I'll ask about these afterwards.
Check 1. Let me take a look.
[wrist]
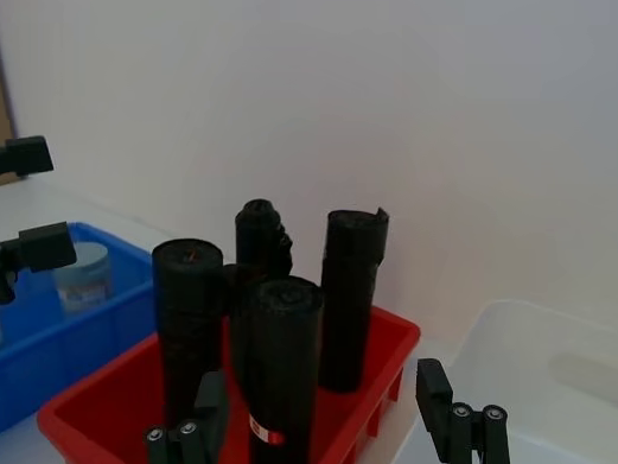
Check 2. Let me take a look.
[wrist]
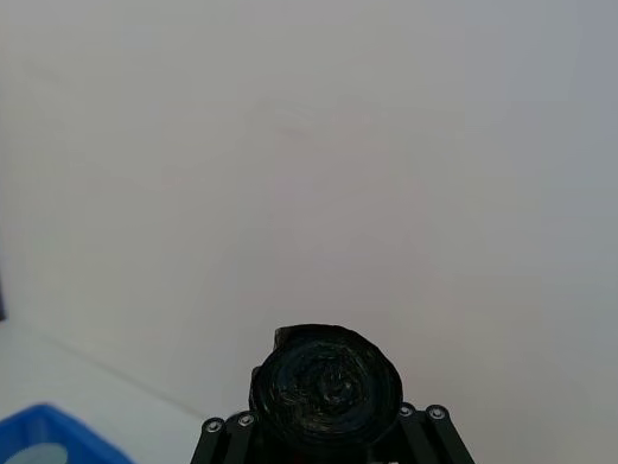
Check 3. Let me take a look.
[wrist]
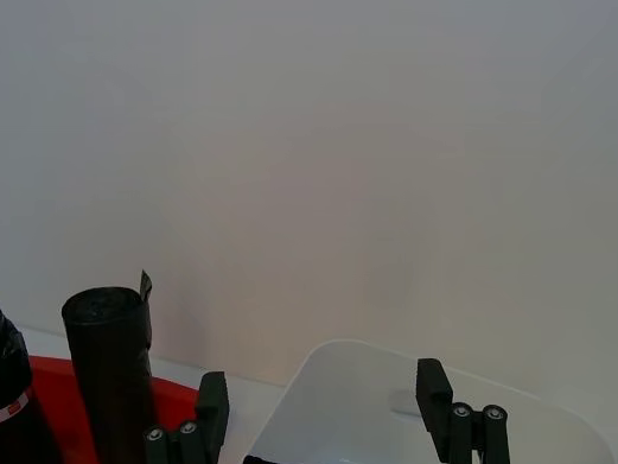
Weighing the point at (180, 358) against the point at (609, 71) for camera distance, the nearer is the point at (609, 71).
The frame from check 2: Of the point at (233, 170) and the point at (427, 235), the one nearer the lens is the point at (427, 235).
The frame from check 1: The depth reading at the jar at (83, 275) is 43 cm.
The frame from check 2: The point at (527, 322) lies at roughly 34 cm from the camera.
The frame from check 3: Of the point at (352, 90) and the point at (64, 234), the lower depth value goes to the point at (352, 90).
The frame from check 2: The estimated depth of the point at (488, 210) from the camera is 33 cm.
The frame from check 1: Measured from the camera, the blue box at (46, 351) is 36 cm away.
